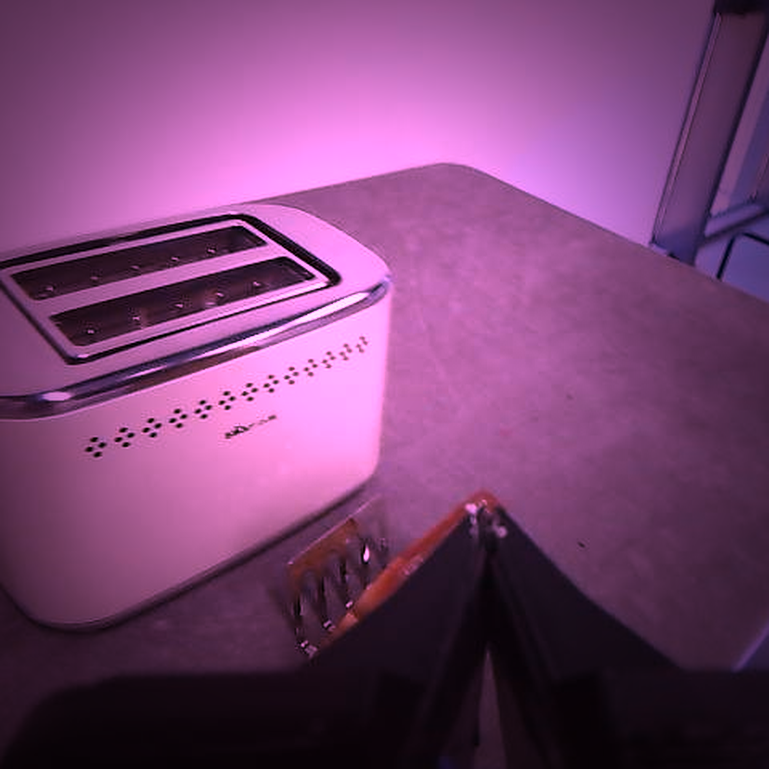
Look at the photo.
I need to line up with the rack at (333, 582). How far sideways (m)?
Left 0.100 meters.
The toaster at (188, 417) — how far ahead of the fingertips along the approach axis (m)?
Around 0.231 meters.
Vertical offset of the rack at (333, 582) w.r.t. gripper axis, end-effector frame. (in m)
Down 0.218 meters.
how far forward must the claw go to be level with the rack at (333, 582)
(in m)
Around 0.290 meters.
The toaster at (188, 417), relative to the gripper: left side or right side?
Left.
